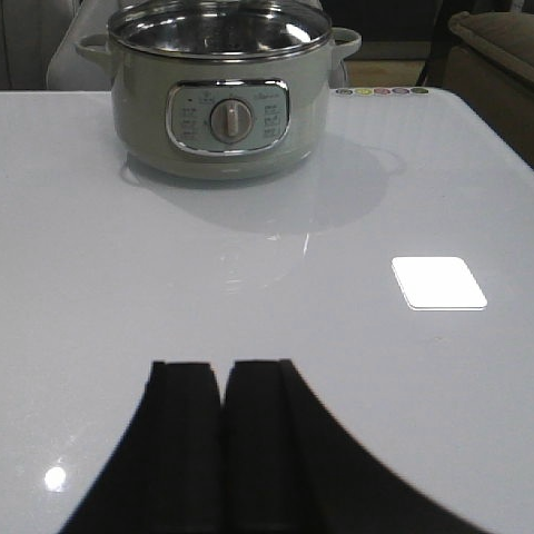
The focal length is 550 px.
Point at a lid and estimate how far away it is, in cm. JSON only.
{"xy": [236, 30], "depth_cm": 64.7}
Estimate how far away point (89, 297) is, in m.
0.45
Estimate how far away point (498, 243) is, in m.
0.51
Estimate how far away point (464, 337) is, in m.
0.41
